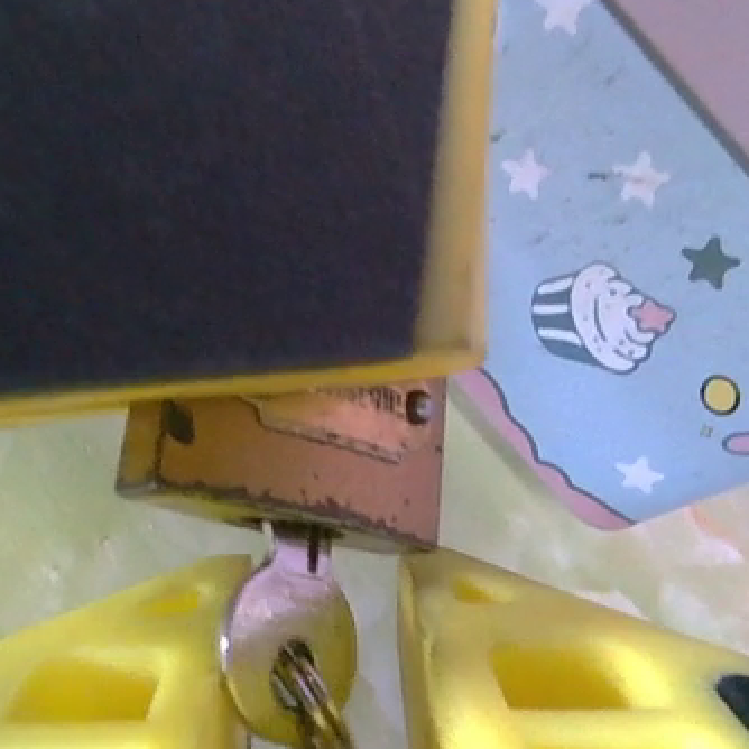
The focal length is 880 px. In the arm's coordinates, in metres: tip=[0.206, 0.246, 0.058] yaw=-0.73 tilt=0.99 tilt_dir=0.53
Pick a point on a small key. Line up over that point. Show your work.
Small key: at (288, 640)
Spot straight below the gripper: (327, 592)
Offset right in the picture ≈ -0.012 m
Offset up in the picture ≈ -0.006 m
Picture right, in the arm's axes = (cos(yaw), sin(yaw)) = (cos(-0.73), sin(-0.73)) = (0.745, -0.667)
Picture up, in the arm's axes = (-sin(yaw), cos(yaw)) = (0.667, 0.745)
Move = offset right · picture right + offset up · picture up = -0.012 · (0.745, -0.667) + (-0.006) · (0.667, 0.745) = (-0.013, 0.004) m
New position = tip + move = (0.206, 0.246) + (-0.013, 0.004) = (0.193, 0.250) m
Length of the move = √((-0.013)² + 0.004²) = 0.014 m
Lined up before moving (within 0.02 m)? 0.014 < 0.02, so yes
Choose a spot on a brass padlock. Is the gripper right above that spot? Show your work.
Brass padlock: at (346, 460)
Spot straight below the gripper: (327, 592)
Offset right in the picture ≈ -0.009 m (as if seen from straight overhead; perspective puts the point's pixel right of the landing spot)
Offset up in the picture ≈ 0.008 m
Picture right, in the arm's axes = (cos(yaw), sin(yaw)) = (cos(-0.73), sin(-0.73)) = (0.745, -0.667)
Picture up, in the arm's axes = (-sin(yaw), cos(yaw)) = (0.667, 0.745)
Move = offset right · picture right + offset up · picture up = -0.009 · (0.745, -0.667) + 0.008 · (0.667, 0.745) = (-0.001, 0.012) m
New position = tip + move = (0.206, 0.246) + (-0.001, 0.012) = (0.205, 0.258) m
Length of the move = √((-0.001)² + 0.012²) = 0.012 m
Lined up (within 0.02 m)? 0.012 < 0.02, so yes
